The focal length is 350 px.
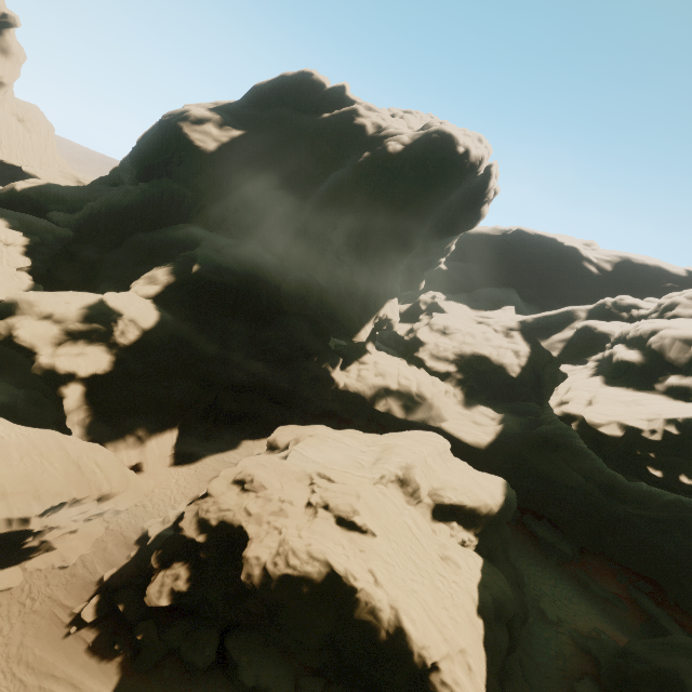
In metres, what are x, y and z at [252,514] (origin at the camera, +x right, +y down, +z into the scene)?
(-4.89, 8.78, 18.08)

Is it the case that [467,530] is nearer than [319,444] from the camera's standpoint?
Yes

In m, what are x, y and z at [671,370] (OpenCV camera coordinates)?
(23.51, 1.75, 24.95)

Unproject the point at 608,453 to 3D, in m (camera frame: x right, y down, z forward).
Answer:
(15.40, 6.32, 20.33)

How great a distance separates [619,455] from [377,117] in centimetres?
4437

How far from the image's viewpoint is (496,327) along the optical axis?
48562mm

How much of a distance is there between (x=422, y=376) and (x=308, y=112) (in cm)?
3790

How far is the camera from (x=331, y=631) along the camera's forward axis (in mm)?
14531

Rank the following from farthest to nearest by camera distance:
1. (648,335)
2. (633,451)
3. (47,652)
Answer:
1. (648,335)
2. (633,451)
3. (47,652)

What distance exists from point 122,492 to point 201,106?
4765cm

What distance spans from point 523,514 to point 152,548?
30990mm

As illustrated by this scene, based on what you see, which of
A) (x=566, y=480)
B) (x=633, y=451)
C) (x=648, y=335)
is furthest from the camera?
(x=566, y=480)

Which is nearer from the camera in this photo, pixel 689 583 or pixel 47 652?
pixel 47 652

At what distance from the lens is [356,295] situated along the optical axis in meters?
38.6

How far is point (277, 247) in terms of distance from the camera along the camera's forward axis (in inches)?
1571

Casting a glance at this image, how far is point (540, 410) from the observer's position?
128ft

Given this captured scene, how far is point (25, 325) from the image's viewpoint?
22672 mm

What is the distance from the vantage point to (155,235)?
36.8 metres

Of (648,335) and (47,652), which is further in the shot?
(648,335)

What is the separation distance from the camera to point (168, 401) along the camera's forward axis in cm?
2567

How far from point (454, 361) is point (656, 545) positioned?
23.9 metres

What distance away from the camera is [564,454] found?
29594mm

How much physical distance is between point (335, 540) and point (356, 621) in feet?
10.3
